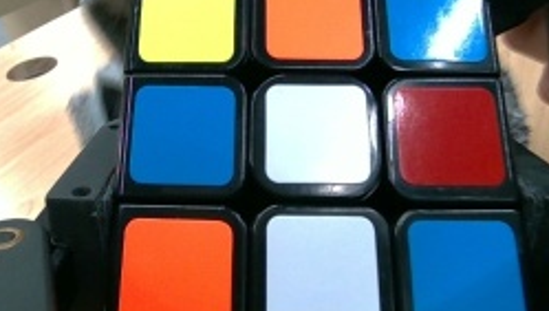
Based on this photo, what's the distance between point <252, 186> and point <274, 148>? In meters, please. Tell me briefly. Around 0.007 m.
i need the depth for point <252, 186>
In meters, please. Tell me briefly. Maybe 0.077 m.
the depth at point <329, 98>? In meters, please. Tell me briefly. That's 0.079 m.
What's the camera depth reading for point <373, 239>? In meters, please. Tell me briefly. I'd say 0.074 m.
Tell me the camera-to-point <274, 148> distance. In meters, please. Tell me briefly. Around 0.077 m.
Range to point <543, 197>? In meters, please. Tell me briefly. Its depth is about 0.072 m.
